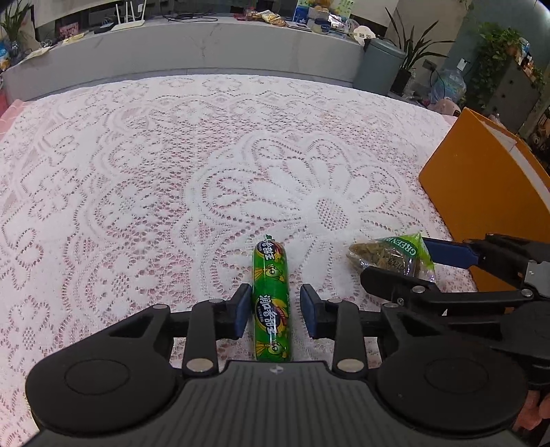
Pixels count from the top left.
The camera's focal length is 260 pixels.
Would you say the green sausage snack at 271,298 is behind the spot at 388,256, depth-wise, from the camera's view?
Answer: No.
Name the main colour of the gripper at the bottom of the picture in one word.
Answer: Black.
Is the gap between the camera and pixel 296,255 smaller than 10 centimeters?
Answer: No.
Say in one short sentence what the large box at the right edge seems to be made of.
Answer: It seems to be made of brown cardboard.
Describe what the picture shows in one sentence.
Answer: A black gripper is positioned around a slim green packaged item on a pale patterned surface, with another small crinkly packet and a brown box to the right and plants and other items in the background.
Give me the direct distance from the spot at 388,256 to the green sausage snack at 271,298. (Unit: cm) Just the number.
Answer: 8.7
Is pixel 302,120 nearer to the point the photo was taken from than pixel 227,72?
Answer: Yes.
